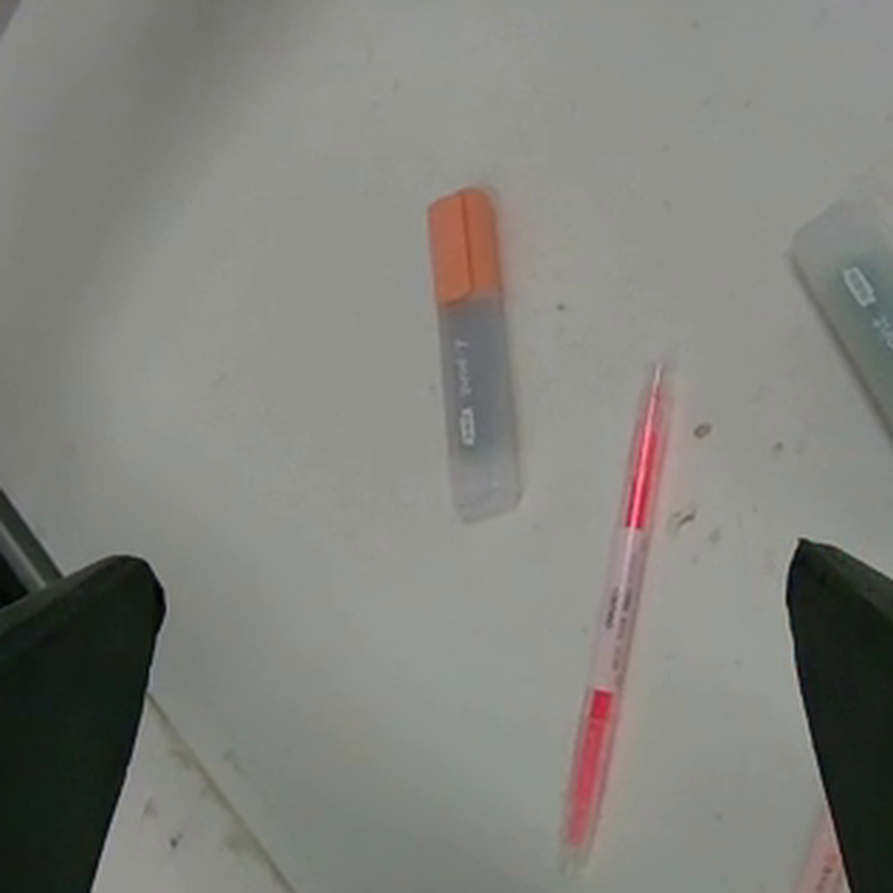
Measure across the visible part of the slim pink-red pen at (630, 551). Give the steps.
Real span: about 14.6 cm
Opposite edges: (572, 860), (664, 376)
Span in the image = sqrt((664 - 572)^2 + (860 - 376)^2) = 493 px
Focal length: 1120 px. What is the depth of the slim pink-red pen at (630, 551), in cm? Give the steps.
Distance = focal length * real span / span in the image = 1120 * 14.6 / 493 = 33.2 cm
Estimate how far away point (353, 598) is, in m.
0.39
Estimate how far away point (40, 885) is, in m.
0.11
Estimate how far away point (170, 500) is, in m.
0.46
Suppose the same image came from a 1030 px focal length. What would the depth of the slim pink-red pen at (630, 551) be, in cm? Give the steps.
Distance = focal length * real span / span in the image = 1030 * 14.6 / 493 = 30.5 cm
